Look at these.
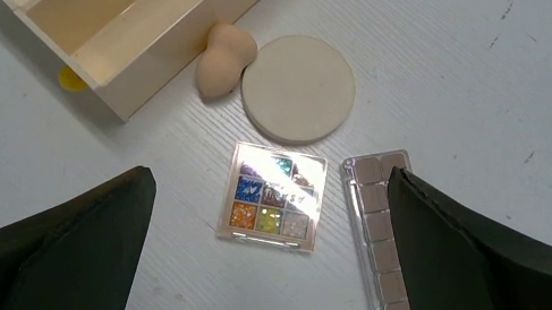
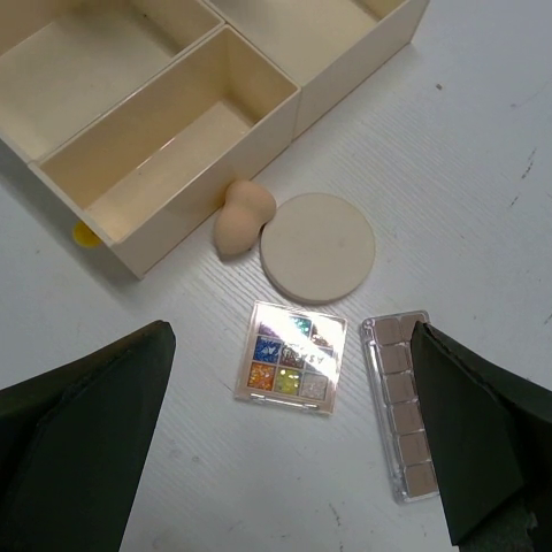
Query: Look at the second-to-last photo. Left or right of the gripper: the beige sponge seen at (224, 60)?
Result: left
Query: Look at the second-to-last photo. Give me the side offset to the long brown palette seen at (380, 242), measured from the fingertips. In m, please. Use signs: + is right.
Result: +0.072
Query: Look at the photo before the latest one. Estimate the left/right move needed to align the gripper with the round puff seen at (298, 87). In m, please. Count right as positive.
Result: +0.012
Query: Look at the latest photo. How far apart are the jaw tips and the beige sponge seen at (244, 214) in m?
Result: 0.192
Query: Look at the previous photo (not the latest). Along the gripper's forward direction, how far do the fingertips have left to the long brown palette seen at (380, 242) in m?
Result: 0.059
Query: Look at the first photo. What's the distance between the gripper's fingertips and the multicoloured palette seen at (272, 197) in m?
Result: 0.182
